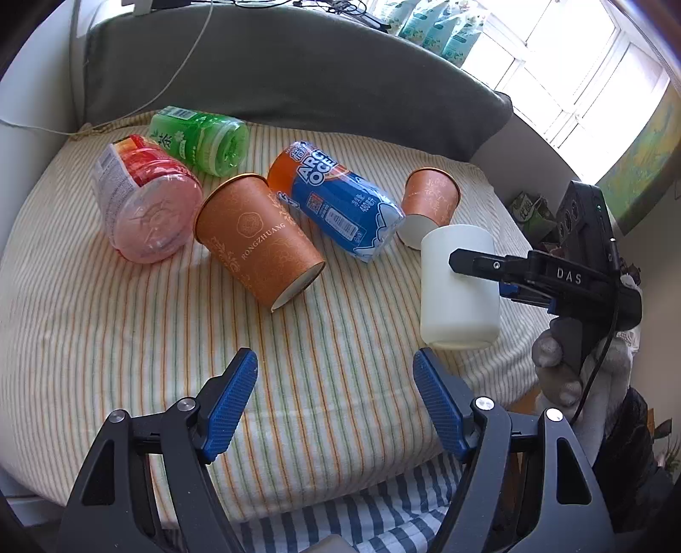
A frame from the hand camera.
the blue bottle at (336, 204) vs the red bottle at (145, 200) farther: blue bottle
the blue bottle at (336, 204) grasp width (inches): 2.2
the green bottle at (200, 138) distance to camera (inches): 8.0
